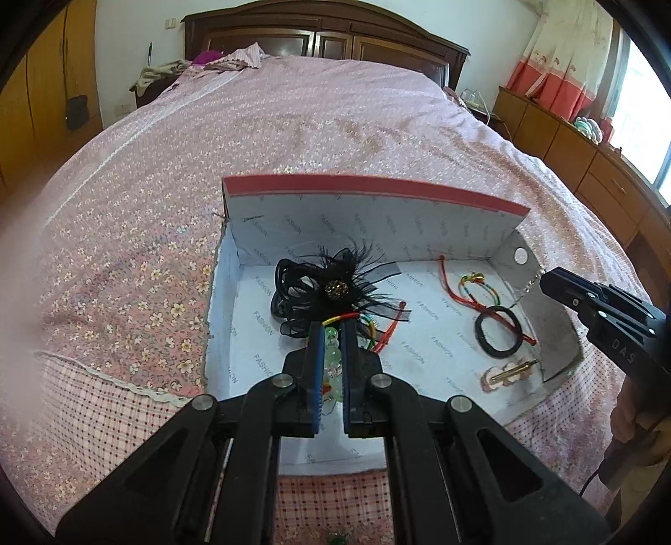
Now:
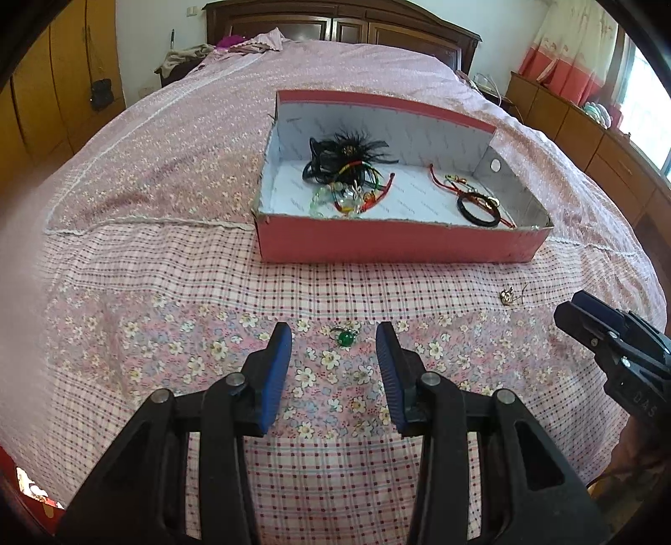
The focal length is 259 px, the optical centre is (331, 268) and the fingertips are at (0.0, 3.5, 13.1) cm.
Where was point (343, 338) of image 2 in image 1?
[335, 542]
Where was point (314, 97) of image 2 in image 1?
[281, 185]
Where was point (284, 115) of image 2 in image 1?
[237, 214]
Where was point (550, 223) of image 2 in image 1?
[581, 355]
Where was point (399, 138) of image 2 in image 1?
[405, 230]
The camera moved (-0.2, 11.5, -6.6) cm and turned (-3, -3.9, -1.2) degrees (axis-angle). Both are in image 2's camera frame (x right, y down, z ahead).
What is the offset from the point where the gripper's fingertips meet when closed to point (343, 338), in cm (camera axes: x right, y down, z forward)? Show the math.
Match in image 1: (335, 542)
Lens distortion: too large to triangulate
Depth by eye ≈ 15.8 cm
Right of the camera = (x - centre x) × depth / focal length = (343 - 331) × 15.8 / 259 = 0.7 cm
Down from the camera = (y - centre y) × depth / focal length = (338 - 268) × 15.8 / 259 = 4.3 cm
Offset = (right, down, depth) - fingertips = (0.7, 4.3, 15.8) - (0.0, 3.5, 13.1) = (0.7, 0.8, 2.7) cm
Is that point where the fingertips would close? no
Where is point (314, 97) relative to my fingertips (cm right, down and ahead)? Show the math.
Match in image 1: (281, 185)
Lens distortion: too large to triangulate
Depth by eye ≈ 22.5 cm
Right of the camera ≈ -1.8 cm
Down from the camera ≈ -17.8 cm
Offset = (right, down, depth) - fingertips = (-1.8, -17.8, 22.5) - (0.0, 3.5, 13.1) = (-1.8, -21.3, 9.4) cm
Is that point where the fingertips would close? no
